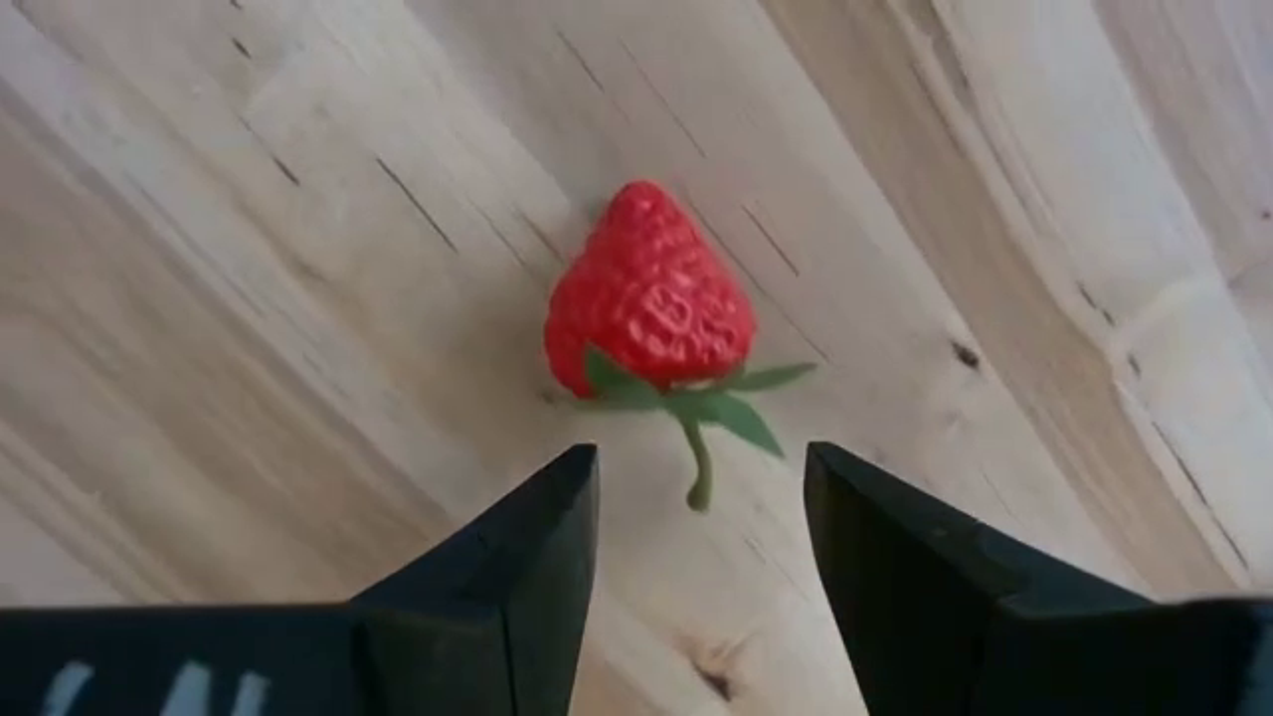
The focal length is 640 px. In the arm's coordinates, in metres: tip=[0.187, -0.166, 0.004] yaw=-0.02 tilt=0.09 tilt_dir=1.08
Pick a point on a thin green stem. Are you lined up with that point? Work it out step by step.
Thin green stem: at (701, 494)
Where the gripper would land: (698, 427)
Gap right in the picture ≈ 0.001 m
Gap up in the picture ≈ -0.016 m
Picture right, in the arm's axes = (cos(yaw), sin(yaw)) = (cos(-0.02), sin(-0.02)) = (1.000, -0.020)
Picture up, in the arm's axes = (-sin(yaw), cos(yaw)) = (0.020, 1.000)
Move = gap right × picture right + gap up × picture up = 0.001 × (1.000, -0.020) + (-0.016) × (0.020, 1.000) = (0.001, -0.016) m
Target = tip + move = (0.187, -0.166) + (0.001, -0.016) = (0.188, -0.182) m
Distance to move = √(0.001² + (-0.016)²) = 0.016 m
Lined up (within 0.02 m)? 0.016 < 0.02, so yes
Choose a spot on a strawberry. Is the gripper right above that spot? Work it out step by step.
Strawberry: at (651, 319)
Where the gripper would land: (698, 427)
Gap right in the picture ≈ -0.010 m
Gap up in the picture ≈ 0.026 m
Picture right, in the arm's axes = (cos(yaw), sin(yaw)) = (cos(-0.02), sin(-0.02)) = (1.000, -0.020)
Picture up, in the arm's axes = (-sin(yaw), cos(yaw)) = (0.020, 1.000)
Move = gap right × picture right + gap up × picture up = -0.010 × (1.000, -0.020) + 0.026 × (0.020, 1.000) = (-0.009, 0.026) m
Target = tip + move = (0.187, -0.166) + (-0.009, 0.026) = (0.178, -0.140) m
Distance to move = √((-0.009)² + 0.026²) = 0.028 m
Lined up (within 0.02 m)? 0.028 ≥ 0.02, so no
